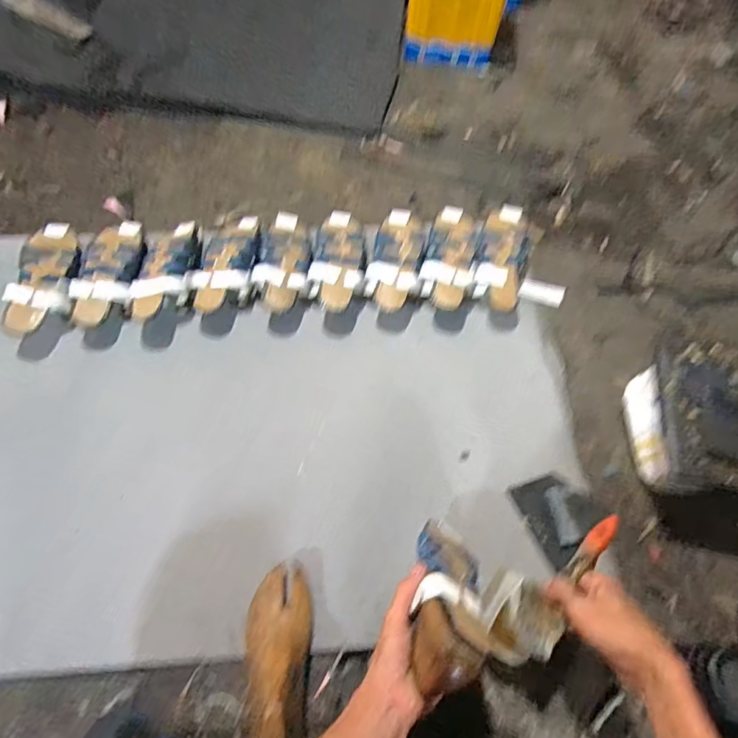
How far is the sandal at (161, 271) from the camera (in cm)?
82.6
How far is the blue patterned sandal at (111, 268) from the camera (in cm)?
81.4
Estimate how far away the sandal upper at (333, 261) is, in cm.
86.3
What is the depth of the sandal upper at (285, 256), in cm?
85.8
